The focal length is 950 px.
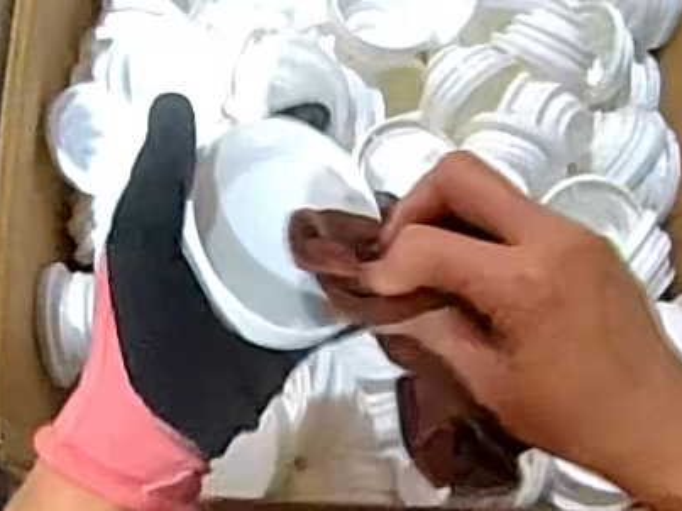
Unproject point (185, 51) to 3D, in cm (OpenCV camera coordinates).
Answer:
(-10.9, -14.3, 66.4)

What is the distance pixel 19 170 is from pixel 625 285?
15.00 inches

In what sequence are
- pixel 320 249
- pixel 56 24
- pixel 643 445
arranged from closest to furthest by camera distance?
pixel 643 445 → pixel 320 249 → pixel 56 24

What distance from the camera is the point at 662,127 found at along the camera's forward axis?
0.703 metres

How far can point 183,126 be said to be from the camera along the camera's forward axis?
13.82 inches

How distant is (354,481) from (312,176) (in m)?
0.257

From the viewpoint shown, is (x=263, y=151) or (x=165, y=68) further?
(x=165, y=68)

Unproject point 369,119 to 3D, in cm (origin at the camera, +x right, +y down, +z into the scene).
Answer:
(2.0, -9.5, 66.9)

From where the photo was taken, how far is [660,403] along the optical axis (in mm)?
322

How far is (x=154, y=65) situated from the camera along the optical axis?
26.08 inches

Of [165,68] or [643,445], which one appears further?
[165,68]

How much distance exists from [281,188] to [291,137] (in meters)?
0.022

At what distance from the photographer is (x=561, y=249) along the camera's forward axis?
325 millimetres

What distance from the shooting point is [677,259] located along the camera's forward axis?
681 mm

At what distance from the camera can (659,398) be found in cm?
32.2

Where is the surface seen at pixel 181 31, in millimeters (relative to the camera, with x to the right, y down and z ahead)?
(-111, -157, 665)

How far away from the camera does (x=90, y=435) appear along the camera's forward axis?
0.325m

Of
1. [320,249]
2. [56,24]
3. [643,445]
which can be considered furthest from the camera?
[56,24]

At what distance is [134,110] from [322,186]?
309mm

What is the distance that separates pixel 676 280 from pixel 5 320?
44.6 cm

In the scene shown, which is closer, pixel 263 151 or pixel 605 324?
pixel 605 324

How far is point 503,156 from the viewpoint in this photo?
2.168ft

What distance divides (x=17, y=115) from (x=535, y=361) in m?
0.394
